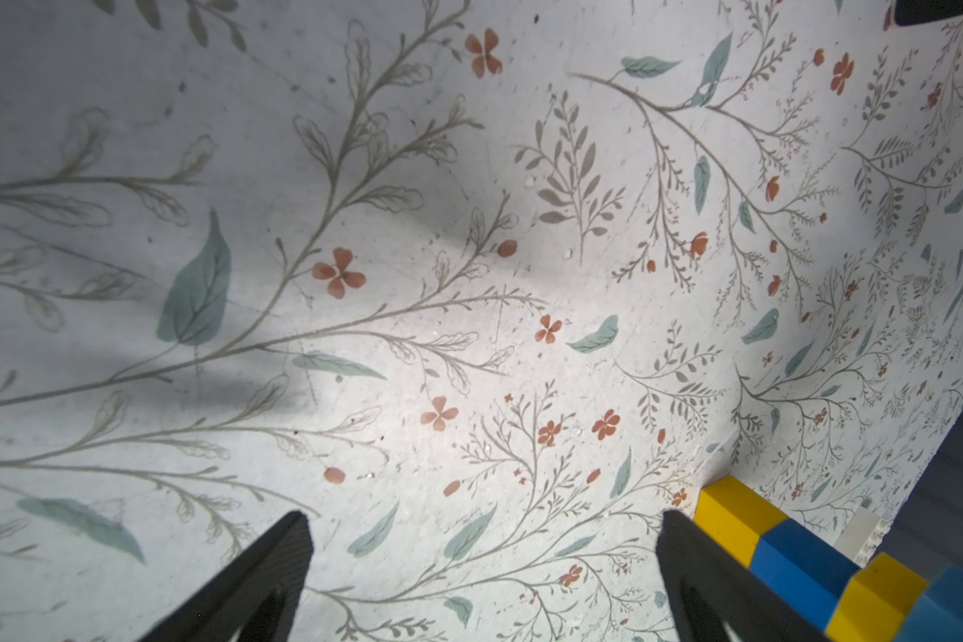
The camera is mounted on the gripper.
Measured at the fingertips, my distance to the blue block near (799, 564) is 22 cm.
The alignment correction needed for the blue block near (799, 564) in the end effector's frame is 18 cm to the right and 11 cm down.
